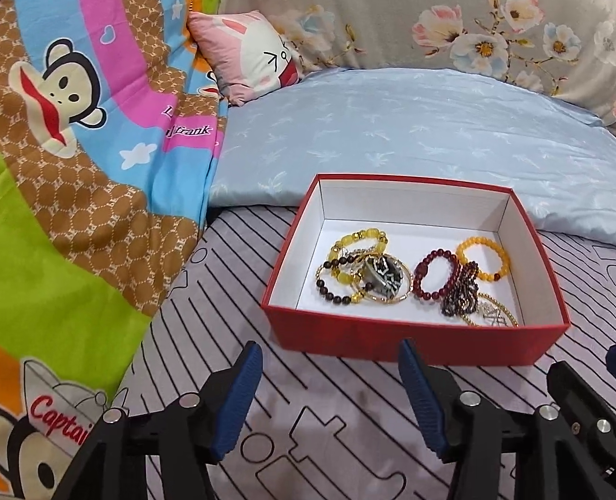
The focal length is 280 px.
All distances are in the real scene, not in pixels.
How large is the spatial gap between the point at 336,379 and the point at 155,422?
0.17 metres

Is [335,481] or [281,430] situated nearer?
[335,481]

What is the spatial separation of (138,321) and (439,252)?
364 millimetres

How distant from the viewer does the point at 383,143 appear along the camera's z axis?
422 millimetres

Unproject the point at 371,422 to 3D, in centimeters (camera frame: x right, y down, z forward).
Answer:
(4.5, 12.6, 17.7)

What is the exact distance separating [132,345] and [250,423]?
0.571 feet

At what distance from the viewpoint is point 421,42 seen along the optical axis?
743 mm

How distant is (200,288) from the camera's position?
11.74 inches

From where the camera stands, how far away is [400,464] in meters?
0.15

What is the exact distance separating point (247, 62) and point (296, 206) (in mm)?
604

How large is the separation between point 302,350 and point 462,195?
237 mm

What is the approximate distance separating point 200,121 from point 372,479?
0.60m

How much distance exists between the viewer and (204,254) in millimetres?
341

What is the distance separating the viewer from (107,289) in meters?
0.27

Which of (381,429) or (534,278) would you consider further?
(534,278)

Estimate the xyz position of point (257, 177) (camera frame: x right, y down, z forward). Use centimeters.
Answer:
(-7.1, -10.1, 38.4)

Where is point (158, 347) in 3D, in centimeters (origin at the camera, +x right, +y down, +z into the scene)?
(-15.3, 9.5, 24.7)

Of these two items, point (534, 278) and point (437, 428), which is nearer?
point (437, 428)

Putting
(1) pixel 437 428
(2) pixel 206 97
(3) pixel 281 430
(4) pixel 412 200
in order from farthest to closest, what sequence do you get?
(2) pixel 206 97
(4) pixel 412 200
(3) pixel 281 430
(1) pixel 437 428

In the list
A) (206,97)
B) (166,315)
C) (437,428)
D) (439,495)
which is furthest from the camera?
(206,97)

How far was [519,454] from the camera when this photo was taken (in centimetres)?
4.9

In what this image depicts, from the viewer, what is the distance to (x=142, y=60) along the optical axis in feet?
1.34

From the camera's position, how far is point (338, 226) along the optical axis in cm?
34.3
